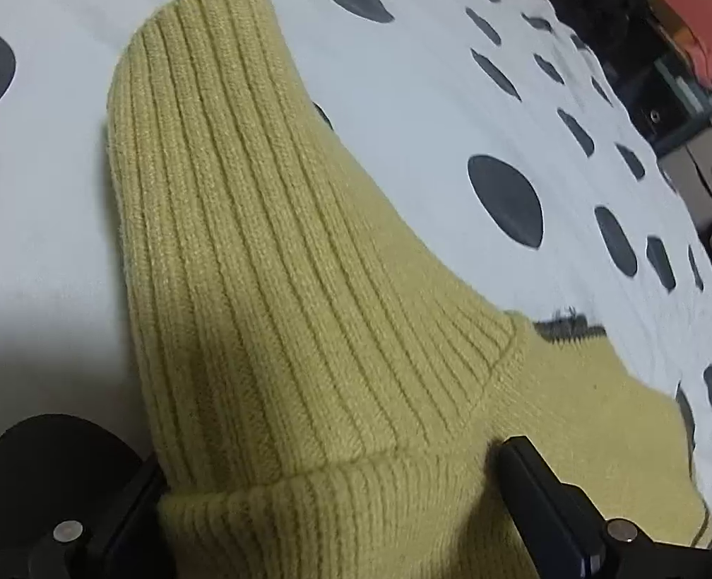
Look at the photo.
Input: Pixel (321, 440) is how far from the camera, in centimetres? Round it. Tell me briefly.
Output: Pixel (321, 440) is at a depth of 8 centimetres.
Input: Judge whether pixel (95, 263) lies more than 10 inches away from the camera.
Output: No
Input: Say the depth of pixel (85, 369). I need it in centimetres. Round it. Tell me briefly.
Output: The depth of pixel (85, 369) is 10 centimetres.
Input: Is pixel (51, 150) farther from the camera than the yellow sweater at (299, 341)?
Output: Yes
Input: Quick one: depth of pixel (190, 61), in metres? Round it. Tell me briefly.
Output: Relative to the camera, pixel (190, 61) sits at a depth of 0.10 metres.
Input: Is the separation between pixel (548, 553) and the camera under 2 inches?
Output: No
